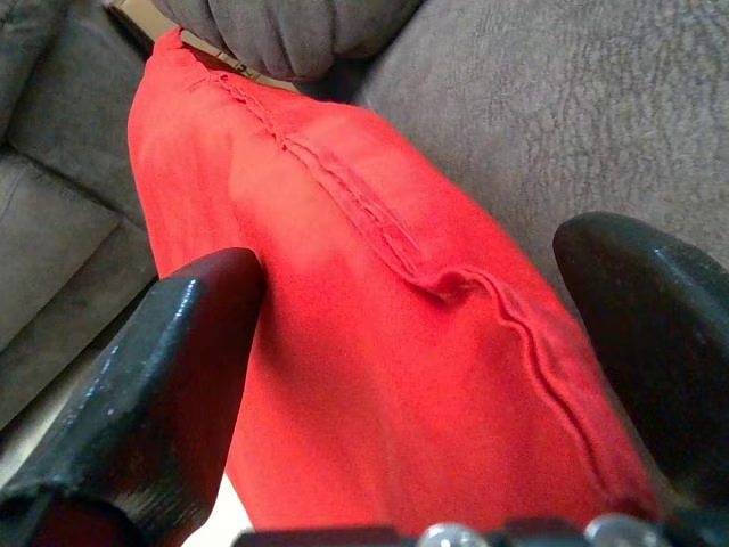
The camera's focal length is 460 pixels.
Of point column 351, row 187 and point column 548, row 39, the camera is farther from point column 548, row 39.
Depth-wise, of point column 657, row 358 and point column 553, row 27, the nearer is point column 657, row 358.
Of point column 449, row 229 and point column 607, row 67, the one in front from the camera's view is point column 449, row 229.
